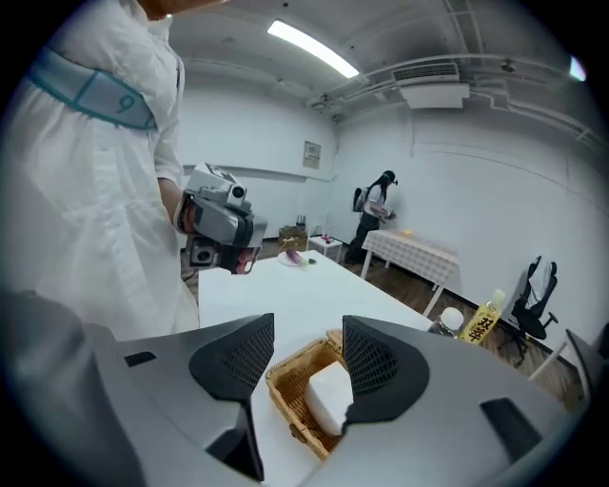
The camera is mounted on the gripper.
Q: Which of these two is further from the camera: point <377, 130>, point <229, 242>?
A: It would be point <377, 130>.
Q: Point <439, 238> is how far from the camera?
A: About 1.65 m from the camera.
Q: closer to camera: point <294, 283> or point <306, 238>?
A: It's point <294, 283>.
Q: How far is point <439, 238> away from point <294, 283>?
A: Straight line: 2.31 m.
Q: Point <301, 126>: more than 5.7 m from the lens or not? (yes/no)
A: no
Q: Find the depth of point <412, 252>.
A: Point <412, 252> sits about 1.23 m away.
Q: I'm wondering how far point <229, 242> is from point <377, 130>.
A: It's about 3.21 m.
